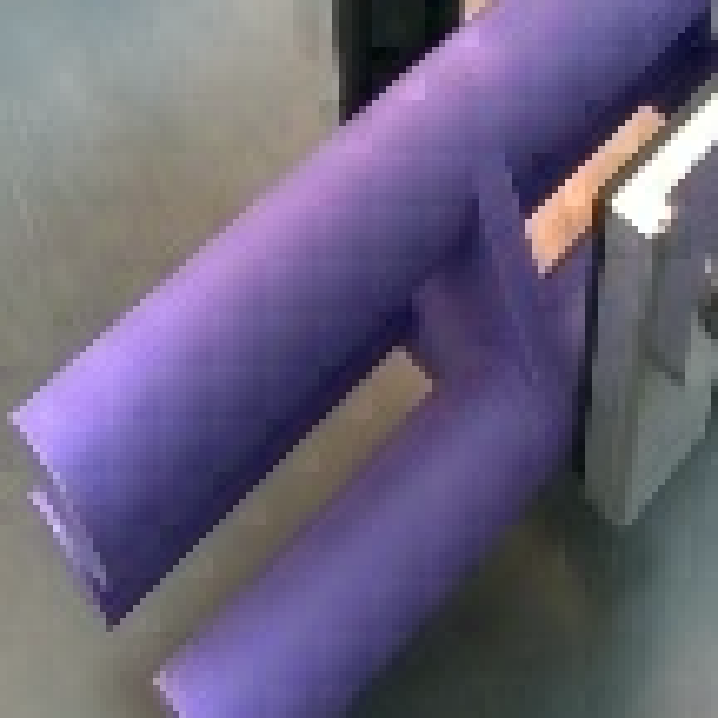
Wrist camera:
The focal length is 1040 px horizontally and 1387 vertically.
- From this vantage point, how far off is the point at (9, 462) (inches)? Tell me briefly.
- Close to 6.8 inches.
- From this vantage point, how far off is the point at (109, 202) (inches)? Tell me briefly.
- Close to 8.1 inches.
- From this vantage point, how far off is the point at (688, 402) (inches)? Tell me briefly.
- Close to 4.7 inches.
